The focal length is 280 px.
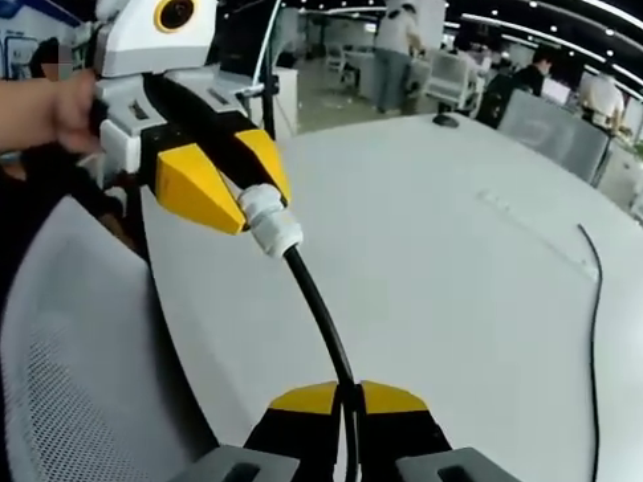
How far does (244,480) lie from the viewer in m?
0.045

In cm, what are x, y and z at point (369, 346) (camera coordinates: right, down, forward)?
(4.8, 10.7, 26.8)

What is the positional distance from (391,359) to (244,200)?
0.219m

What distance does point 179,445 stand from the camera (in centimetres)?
18.2

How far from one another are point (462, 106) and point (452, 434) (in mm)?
2984

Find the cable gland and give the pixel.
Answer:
(269,219)

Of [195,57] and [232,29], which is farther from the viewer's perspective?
[232,29]

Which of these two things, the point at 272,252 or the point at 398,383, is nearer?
the point at 272,252

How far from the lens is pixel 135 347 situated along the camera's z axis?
0.246 metres

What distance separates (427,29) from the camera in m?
3.209

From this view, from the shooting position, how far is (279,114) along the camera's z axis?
1.880m

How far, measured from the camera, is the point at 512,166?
645mm

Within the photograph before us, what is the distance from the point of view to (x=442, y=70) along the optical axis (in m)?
2.303

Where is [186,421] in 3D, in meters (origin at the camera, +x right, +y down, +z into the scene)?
(-0.134, 0.173, 0.207)

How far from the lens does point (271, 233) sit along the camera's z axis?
0.113 meters

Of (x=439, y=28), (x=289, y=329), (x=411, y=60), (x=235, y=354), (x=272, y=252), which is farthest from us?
(x=439, y=28)

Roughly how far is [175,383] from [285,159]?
47.8 centimetres

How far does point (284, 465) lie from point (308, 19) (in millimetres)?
5956
